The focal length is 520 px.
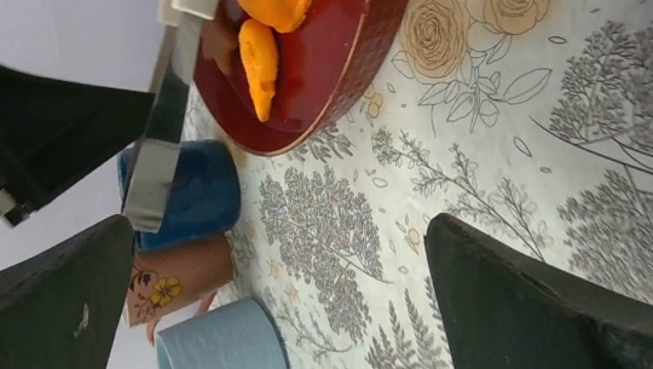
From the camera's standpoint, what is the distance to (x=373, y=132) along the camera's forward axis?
10.08 inches

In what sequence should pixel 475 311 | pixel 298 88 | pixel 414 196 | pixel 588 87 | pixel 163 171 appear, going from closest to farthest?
pixel 475 311, pixel 588 87, pixel 414 196, pixel 163 171, pixel 298 88

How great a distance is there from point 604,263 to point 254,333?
30.0 centimetres

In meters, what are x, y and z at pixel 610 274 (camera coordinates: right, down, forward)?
(0.086, 0.027, 0.167)

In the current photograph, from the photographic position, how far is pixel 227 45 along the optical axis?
13.63 inches

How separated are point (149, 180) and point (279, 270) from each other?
0.505ft

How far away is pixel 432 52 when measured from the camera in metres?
0.210

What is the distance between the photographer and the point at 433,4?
0.673 feet

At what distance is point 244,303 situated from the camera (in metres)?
0.439

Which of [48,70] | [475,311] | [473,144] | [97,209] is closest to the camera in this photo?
[475,311]

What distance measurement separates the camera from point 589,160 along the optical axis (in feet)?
0.538

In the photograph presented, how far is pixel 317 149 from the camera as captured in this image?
30.7 centimetres

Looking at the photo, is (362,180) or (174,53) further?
(362,180)

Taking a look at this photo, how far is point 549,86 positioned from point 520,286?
0.097 m

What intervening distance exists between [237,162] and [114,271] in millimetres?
303

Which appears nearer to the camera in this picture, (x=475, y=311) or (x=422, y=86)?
(x=475, y=311)

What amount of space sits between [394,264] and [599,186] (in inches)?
4.65

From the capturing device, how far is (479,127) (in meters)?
0.198

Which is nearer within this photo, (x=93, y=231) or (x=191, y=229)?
(x=93, y=231)

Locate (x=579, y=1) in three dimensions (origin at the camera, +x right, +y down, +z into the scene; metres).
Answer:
(0.074, -0.053, 0.156)

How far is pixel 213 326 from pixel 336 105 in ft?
0.807

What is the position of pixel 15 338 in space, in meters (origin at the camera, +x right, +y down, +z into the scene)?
(-0.050, 0.025, 0.081)

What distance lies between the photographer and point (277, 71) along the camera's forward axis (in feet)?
1.061
